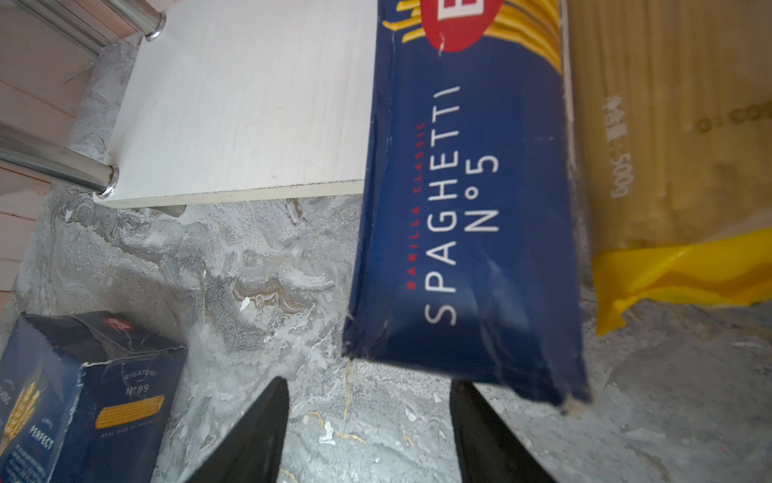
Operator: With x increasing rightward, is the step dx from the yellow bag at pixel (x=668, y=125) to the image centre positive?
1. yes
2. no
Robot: 2.
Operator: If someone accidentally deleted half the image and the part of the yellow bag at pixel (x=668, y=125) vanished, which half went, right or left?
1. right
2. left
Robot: 1.
